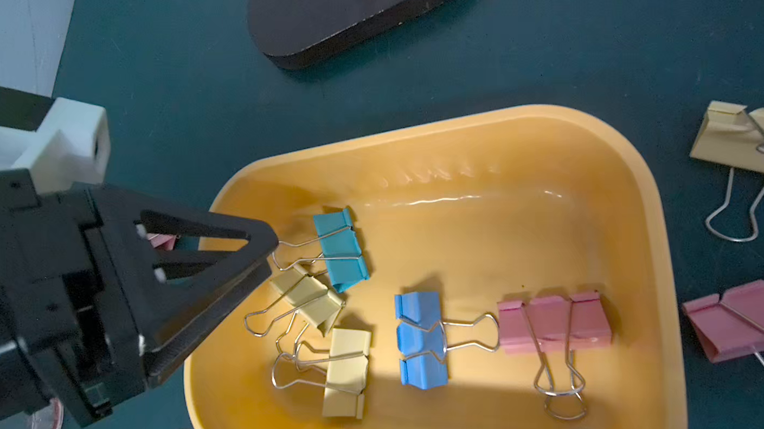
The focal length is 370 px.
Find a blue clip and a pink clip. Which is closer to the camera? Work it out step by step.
Blue clip: at (341, 251), depth ≈ 25.9 cm
Pink clip: at (728, 337), depth ≈ 16.4 cm
Compare the depths: 16.4 < 25.9
Closer: pink clip
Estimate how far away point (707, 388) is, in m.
0.175
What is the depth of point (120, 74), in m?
0.461
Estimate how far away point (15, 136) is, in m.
0.155
